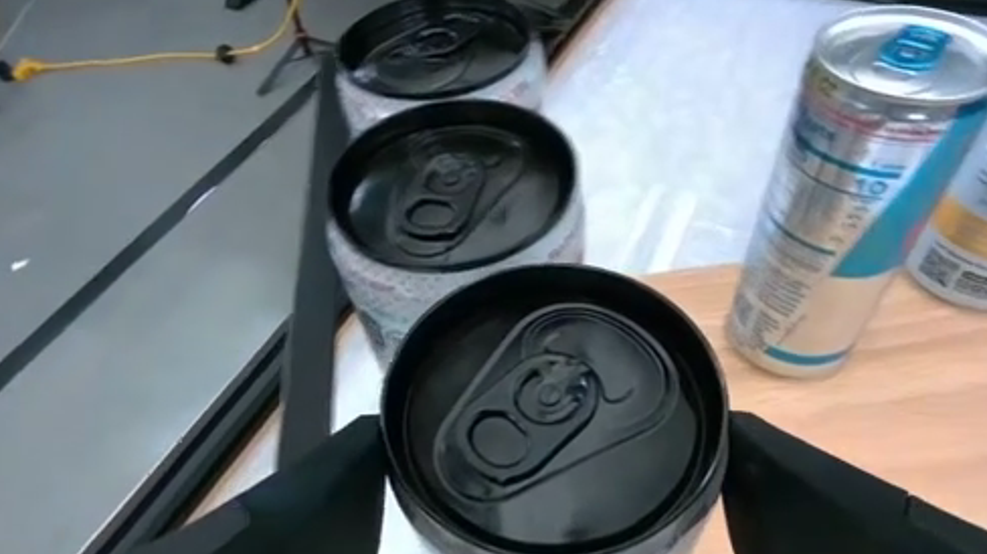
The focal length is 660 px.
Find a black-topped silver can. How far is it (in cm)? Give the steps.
Location: (557, 403)
Opposite edges: (391, 475), (723, 475)
Size in the image = 723 − 391 = 332 px
Actual size ≈ 4.8 cm
Depth = focal length × actual size ÷ size in the image = 660 × 4.8 ÷ 332 = 9.5 cm
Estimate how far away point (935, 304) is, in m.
0.293
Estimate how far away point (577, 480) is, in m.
0.094
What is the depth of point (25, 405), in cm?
152.7
